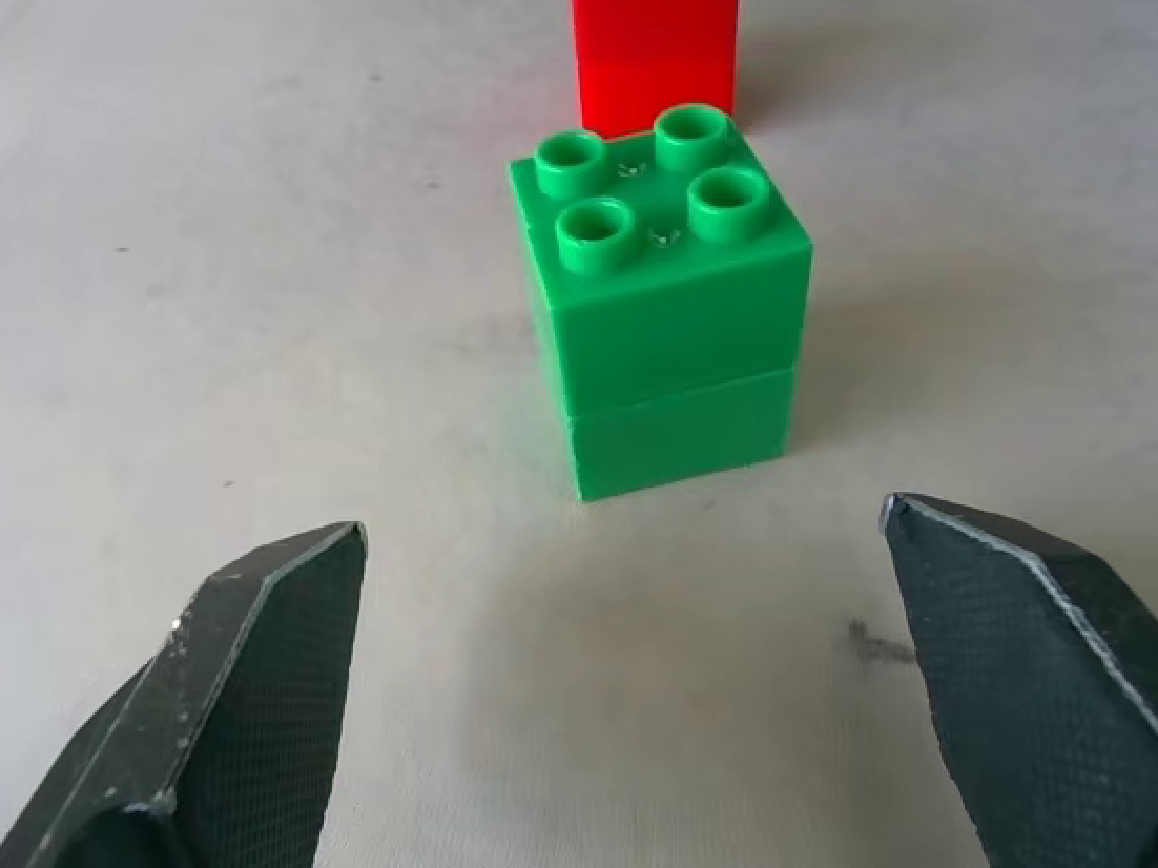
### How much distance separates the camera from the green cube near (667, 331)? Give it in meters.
0.107 meters

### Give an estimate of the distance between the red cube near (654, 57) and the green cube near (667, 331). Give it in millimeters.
80 millimeters

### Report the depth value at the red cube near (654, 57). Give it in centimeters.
15.7 centimeters

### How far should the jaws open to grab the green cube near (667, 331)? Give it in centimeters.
3.4 centimeters

